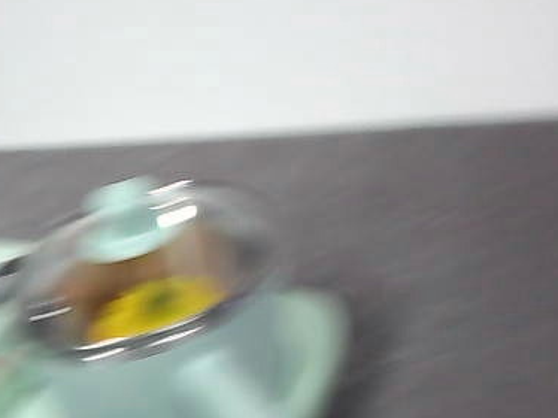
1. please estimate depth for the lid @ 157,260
37.0 centimeters
